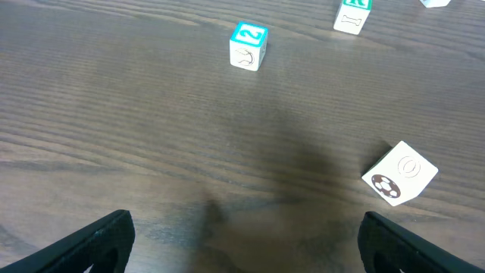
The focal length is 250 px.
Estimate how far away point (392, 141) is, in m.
0.21
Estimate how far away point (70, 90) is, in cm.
22.9
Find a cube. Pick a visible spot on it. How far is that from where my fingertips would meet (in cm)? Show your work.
Where the fingertips would meet: at (242, 223), depth ≈ 9.5 cm
Cube: at (248, 40), depth ≈ 22.2 cm
Ahead = object depth - fingertip depth = 22.2 - 9.5 = 12.7 cm
Right of the fingertips ≈ 0.4 cm
Down from the fingertips ≈ -12.1 cm
Straight-line distance = √(ahead² + right² + down²) = √(12.7² + 0.4² + (-12.1)²) = 17.5 cm
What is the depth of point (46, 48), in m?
0.26
